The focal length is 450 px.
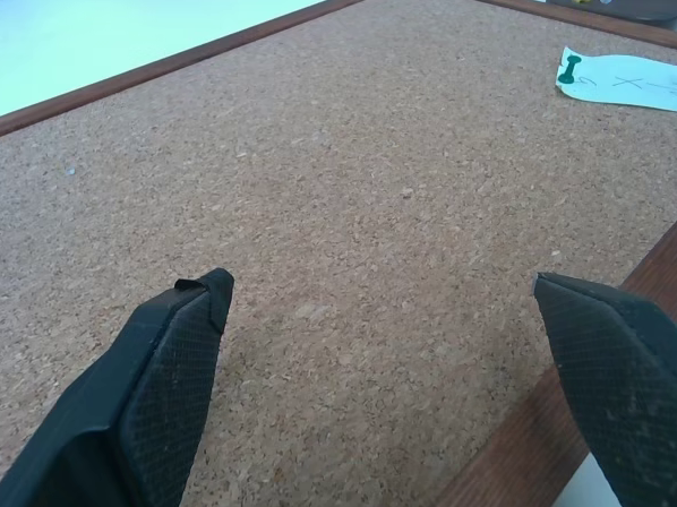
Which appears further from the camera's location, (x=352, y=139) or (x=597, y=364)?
(x=352, y=139)

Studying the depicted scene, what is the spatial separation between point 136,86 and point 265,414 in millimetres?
230

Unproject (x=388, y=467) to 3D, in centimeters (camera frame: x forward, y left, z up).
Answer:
(10.7, -1.2, -5.2)

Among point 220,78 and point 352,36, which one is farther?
point 352,36

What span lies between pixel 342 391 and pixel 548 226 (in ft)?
0.311

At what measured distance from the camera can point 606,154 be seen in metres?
0.185

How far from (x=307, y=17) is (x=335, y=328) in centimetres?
27.1

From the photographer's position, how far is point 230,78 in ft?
0.855

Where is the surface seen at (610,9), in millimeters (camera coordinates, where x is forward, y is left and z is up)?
(295, -185, 166)

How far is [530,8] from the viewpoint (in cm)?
29.9

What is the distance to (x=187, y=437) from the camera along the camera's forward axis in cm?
7.9

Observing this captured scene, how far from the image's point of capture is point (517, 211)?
164 millimetres

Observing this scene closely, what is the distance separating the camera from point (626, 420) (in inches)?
2.69

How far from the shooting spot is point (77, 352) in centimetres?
13.7

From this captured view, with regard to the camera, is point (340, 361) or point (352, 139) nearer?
point (340, 361)

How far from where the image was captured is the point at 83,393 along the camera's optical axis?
63 mm

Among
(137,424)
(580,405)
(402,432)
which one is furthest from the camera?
(402,432)

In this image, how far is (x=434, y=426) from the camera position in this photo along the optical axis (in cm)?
11.3

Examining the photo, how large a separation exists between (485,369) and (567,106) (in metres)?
0.155

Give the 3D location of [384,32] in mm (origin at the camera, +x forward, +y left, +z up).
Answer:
(293, -30, 147)

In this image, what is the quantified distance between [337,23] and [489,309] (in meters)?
0.255

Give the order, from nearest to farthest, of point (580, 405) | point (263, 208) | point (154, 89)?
point (580, 405)
point (263, 208)
point (154, 89)

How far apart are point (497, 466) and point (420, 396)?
0.96 inches
